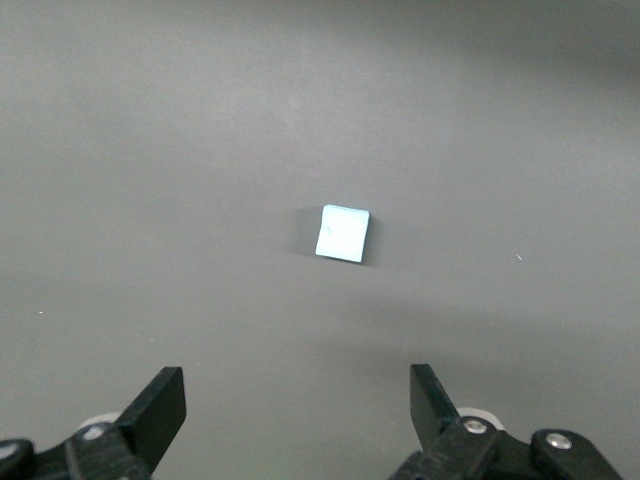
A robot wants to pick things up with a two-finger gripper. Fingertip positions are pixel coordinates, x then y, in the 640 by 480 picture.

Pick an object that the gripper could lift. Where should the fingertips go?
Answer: [[314, 227], [372, 236]]

